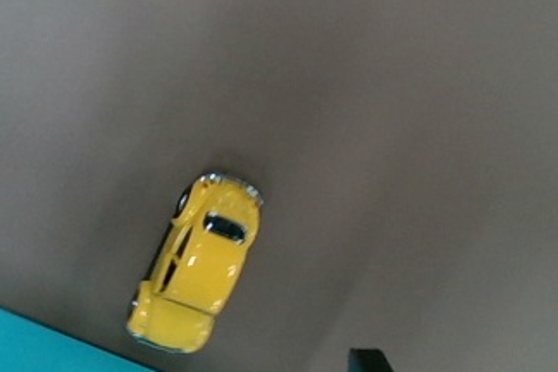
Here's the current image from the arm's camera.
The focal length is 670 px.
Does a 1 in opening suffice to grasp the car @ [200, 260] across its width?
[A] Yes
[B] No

B

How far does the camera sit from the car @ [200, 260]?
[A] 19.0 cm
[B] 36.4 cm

B

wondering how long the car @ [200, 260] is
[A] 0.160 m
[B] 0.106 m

B

